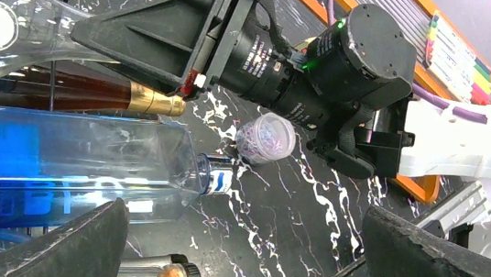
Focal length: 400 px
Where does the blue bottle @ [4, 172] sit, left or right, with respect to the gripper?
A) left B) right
A
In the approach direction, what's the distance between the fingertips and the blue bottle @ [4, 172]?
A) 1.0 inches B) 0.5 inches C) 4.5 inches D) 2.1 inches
D
